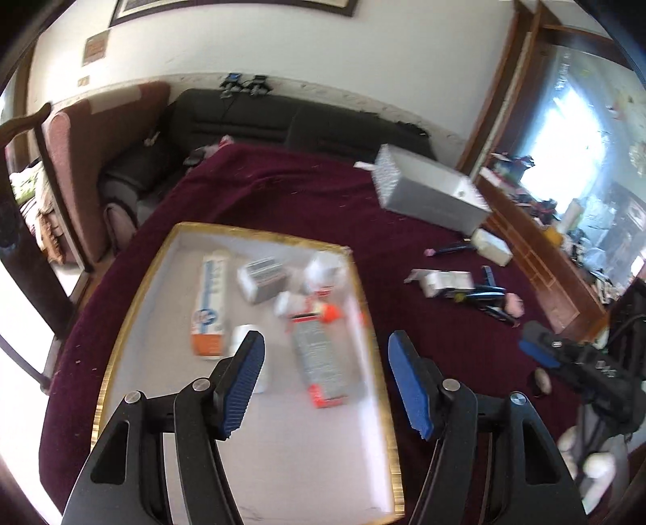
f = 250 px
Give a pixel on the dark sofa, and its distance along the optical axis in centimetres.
[283, 121], 124.9 centimeters
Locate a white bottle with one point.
[323, 271]
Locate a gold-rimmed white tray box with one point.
[376, 364]
